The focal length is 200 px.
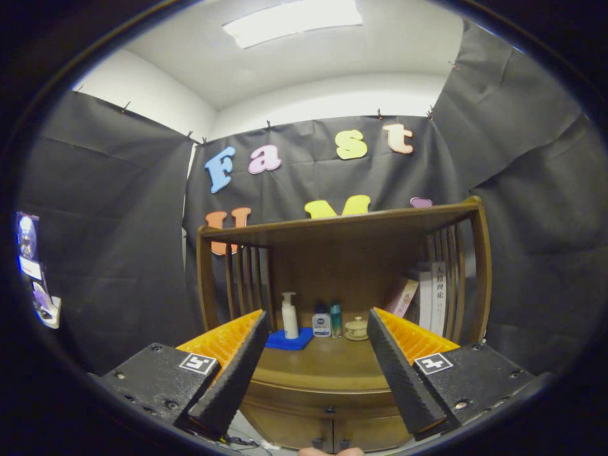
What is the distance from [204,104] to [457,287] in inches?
128.56

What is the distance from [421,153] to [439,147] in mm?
158

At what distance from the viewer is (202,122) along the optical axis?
206.5 cm

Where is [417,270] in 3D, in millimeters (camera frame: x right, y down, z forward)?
(288, 125, 456)

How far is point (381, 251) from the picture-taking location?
1.981 ft

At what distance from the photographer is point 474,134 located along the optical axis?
0.652 m

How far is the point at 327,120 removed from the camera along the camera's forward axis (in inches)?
52.03

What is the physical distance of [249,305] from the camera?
0.547 meters

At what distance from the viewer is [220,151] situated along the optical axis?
1.417 m

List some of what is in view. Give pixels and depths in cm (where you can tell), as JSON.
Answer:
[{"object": "brown wooden cabinet", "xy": [316, 405]}, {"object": "wooden shelf", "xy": [348, 221], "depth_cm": 32.3}, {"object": "round lidded pot", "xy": [356, 328], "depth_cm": 51.0}, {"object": "small white jar", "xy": [321, 323], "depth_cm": 58.3}, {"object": "blue cloth", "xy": [283, 343], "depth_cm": 50.5}, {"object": "white pump bottle", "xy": [289, 315], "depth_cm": 58.5}]

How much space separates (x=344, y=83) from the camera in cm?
168.1

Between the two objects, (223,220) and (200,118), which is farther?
(200,118)

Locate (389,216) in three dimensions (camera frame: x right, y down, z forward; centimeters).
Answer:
(13.5, -2.1, 30.2)

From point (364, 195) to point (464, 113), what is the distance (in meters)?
0.874

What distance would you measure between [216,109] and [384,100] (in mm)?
2291

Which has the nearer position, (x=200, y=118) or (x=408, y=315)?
(x=408, y=315)

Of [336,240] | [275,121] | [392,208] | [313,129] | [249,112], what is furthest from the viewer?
[249,112]

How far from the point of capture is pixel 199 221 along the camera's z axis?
120.0 centimetres
